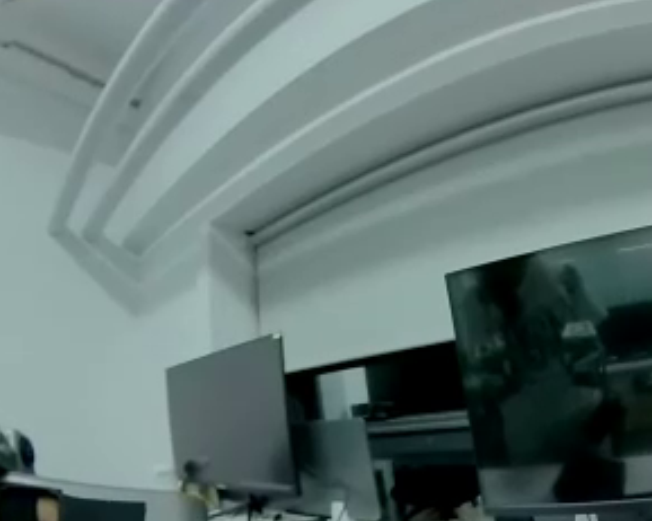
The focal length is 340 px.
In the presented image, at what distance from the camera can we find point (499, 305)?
0.398 meters

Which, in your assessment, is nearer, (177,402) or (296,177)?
(177,402)

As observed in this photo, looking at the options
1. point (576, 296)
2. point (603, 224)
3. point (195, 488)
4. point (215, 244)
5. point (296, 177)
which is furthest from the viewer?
point (215, 244)

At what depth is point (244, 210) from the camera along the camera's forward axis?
138.2cm

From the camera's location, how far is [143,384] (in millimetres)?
1707

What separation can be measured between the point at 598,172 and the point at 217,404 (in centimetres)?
114.3

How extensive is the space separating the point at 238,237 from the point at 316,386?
2.271 feet

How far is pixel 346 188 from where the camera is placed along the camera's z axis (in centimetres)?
119.6

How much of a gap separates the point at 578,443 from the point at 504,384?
0.407 ft

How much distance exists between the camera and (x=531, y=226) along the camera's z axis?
30.36 inches

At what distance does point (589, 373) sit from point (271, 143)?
4.093ft

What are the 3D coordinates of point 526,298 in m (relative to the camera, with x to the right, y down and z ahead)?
(0.248, 0.038, 0.376)

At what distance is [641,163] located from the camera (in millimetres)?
616

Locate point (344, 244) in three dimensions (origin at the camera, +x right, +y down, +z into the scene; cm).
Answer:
(5.9, -5.4, 118.6)

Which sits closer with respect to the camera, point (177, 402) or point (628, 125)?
point (628, 125)

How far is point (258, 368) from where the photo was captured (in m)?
0.769

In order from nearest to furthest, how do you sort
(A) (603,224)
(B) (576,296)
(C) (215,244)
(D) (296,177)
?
(B) (576,296)
(A) (603,224)
(D) (296,177)
(C) (215,244)

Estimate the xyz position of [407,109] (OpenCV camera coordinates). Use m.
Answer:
(0.197, -0.418, 0.925)

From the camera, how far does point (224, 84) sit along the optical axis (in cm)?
110.8

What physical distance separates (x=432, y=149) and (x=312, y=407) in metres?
1.024

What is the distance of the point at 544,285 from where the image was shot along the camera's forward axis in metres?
0.364

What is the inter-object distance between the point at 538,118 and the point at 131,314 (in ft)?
6.582
